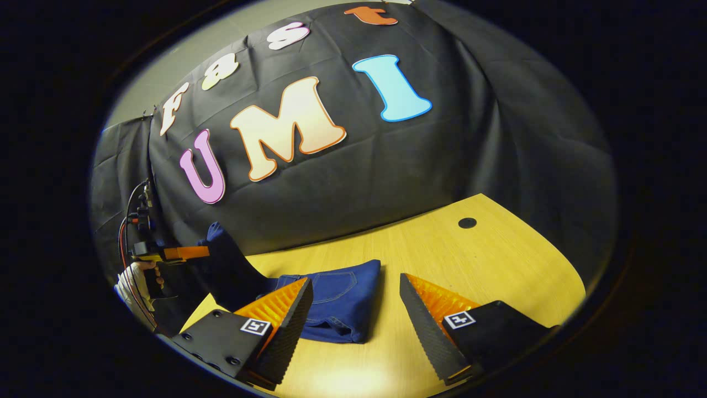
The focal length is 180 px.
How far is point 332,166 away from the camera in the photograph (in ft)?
1.750

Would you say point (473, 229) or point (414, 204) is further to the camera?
point (414, 204)

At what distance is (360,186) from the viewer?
556 mm

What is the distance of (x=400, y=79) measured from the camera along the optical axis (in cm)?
41.5

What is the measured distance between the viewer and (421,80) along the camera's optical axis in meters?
0.409

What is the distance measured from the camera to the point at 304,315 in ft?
0.346

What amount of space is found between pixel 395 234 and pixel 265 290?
1.501 ft

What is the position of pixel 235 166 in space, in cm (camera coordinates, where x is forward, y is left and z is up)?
(53.1, 43.8, 15.6)

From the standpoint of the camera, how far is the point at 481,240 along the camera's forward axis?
1.133 feet

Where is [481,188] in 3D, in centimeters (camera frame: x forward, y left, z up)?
(53.8, -48.3, 6.5)

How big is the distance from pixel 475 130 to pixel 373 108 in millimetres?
375

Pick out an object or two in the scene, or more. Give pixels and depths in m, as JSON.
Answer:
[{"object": "jeans", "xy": [337, 301], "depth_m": 0.298}, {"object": "wooden table", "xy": [497, 265], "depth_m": 0.252}]

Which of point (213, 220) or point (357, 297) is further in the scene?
point (213, 220)

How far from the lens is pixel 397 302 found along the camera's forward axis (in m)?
0.295

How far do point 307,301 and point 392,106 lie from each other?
1.836 feet

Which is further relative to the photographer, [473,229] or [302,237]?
[302,237]

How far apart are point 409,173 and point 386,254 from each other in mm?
288

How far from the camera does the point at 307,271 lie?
520 millimetres
